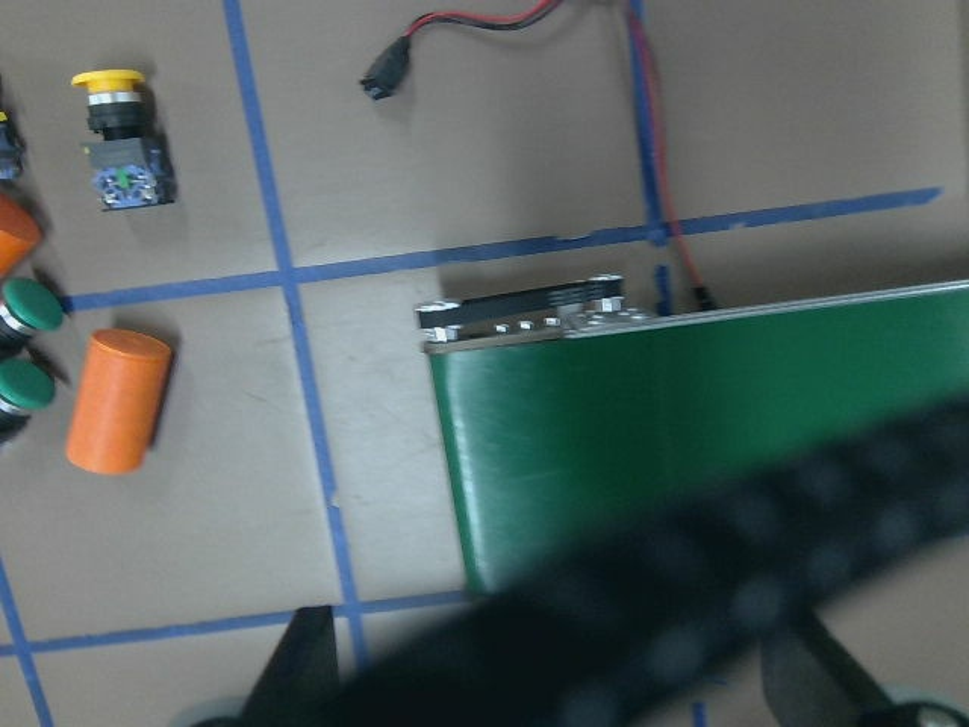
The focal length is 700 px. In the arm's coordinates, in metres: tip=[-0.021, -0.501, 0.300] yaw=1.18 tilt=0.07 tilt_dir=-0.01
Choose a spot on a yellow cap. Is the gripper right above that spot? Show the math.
Yellow cap: pixel (118, 79)
Spot straight below the gripper: (502, 392)
Gap right in the picture: about -0.216 m
Gap up in the picture: about 0.181 m
Picture right, in the arm's axes = (cos(yaw), sin(yaw)) = (cos(1.18), sin(1.18)) = (0.381, 0.925)
Picture up, in the arm's axes = (-sin(yaw), cos(yaw)) = (-0.925, 0.381)
Move = gap right * picture right + gap up * picture up = -0.216 * (0.381, 0.925) + 0.181 * (-0.925, 0.381) = (-0.250, -0.131) m
Target = tip + move = (-0.021, -0.501) + (-0.250, -0.131) = (-0.271, -0.632) m
Distance to move = sqrt((-0.250)^2 + (-0.131)^2) = 0.282 m
Lined up (within 0.02 m)? 0.282 >= 0.02, so no
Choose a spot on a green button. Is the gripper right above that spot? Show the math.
Green button: pixel (35, 306)
Spot straight below the gripper: (502, 392)
Gap right in the picture: about -0.286 m
Gap up in the picture: about 0.051 m
Picture right, in the arm's axes = (cos(yaw), sin(yaw)) = (cos(1.18), sin(1.18)) = (0.381, 0.925)
Picture up, in the arm's axes = (-sin(yaw), cos(yaw)) = (-0.925, 0.381)
Move = gap right * picture right + gap up * picture up = -0.286 * (0.381, 0.925) + 0.051 * (-0.925, 0.381) = (-0.156, -0.245) m
Target = tip + move = (-0.021, -0.501) + (-0.156, -0.245) = (-0.177, -0.746) m
Distance to move = sqrt((-0.156)^2 + (-0.245)^2) = 0.290 m
Lined up (within 0.02 m)? 0.290 >= 0.02, so no
